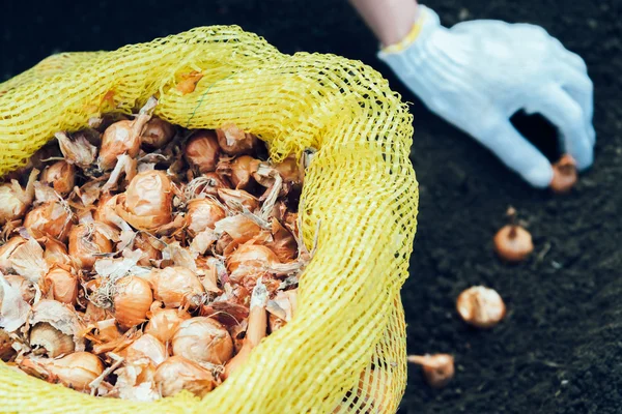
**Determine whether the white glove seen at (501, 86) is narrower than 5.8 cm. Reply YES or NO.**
NO.

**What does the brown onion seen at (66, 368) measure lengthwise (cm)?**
4.0 cm.

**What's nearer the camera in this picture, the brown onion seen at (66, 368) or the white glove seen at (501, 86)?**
The brown onion.

